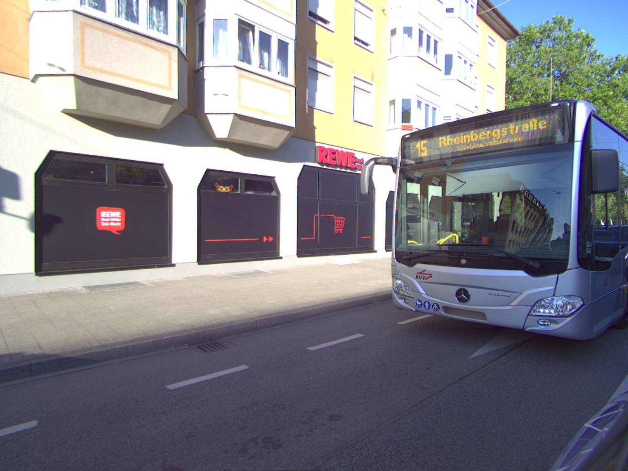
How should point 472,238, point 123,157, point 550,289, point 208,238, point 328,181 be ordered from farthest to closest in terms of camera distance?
point 328,181 > point 208,238 > point 123,157 > point 472,238 > point 550,289

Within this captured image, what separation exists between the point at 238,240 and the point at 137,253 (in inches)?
114

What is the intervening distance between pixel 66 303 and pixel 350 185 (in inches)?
409

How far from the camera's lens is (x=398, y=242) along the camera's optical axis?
6.07 m

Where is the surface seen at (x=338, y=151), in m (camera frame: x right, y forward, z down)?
(0.83, 13.81, -2.85)

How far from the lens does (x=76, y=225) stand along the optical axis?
7.99m

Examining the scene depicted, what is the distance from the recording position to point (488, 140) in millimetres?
5228

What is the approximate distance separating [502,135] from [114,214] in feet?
25.4

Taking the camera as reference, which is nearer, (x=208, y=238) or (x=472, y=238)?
(x=472, y=238)

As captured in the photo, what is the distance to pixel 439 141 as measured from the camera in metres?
5.79

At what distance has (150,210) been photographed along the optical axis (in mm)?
9158

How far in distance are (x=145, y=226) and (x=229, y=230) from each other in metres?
2.40

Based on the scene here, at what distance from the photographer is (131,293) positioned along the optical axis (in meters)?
7.51

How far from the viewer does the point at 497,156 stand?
5124mm

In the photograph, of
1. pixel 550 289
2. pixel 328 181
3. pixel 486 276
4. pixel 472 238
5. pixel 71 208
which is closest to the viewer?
pixel 550 289

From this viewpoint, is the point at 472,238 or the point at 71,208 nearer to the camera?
the point at 472,238

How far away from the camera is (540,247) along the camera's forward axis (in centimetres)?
472

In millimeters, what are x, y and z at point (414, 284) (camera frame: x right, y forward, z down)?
(1440, 5778, 683)

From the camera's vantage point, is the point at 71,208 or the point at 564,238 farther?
the point at 71,208

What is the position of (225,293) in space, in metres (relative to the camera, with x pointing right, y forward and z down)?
(-1.78, 7.68, 1.12)

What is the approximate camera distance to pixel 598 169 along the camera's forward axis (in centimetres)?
448

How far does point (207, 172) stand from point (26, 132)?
4100 mm

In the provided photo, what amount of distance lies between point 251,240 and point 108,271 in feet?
13.5
